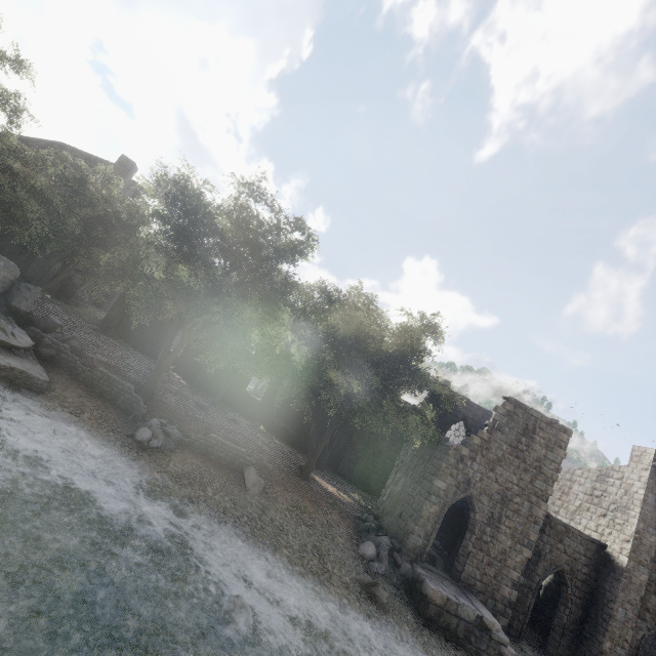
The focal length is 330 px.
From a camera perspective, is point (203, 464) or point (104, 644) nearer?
point (104, 644)

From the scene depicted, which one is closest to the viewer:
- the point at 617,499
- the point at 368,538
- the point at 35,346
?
the point at 35,346

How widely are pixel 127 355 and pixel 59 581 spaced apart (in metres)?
17.8

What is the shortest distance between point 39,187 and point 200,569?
17471 millimetres

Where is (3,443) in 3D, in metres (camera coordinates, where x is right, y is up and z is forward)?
(-9.34, -3.32, 9.45)

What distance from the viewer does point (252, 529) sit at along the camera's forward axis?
40.0ft

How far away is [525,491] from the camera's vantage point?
17266 mm

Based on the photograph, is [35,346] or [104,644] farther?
[35,346]

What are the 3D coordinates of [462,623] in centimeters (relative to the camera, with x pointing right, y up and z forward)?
(563, -1235, 1370)

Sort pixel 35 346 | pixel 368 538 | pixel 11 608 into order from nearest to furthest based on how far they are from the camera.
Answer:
pixel 11 608 → pixel 35 346 → pixel 368 538

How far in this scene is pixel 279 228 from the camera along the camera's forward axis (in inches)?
635

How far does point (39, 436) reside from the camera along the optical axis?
10414mm

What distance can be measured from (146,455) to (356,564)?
986 cm

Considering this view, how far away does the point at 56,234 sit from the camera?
55.4 ft

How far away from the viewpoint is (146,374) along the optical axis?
2002 cm

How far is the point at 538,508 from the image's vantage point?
17.1 m

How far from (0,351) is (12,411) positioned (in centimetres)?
272

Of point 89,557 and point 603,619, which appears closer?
point 89,557

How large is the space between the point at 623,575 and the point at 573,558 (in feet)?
6.82

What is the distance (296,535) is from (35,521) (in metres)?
8.83

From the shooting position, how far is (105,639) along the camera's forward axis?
6570 mm

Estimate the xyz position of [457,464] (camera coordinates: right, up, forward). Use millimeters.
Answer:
(6782, -7157, 17156)

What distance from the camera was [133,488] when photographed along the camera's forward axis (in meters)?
10.7
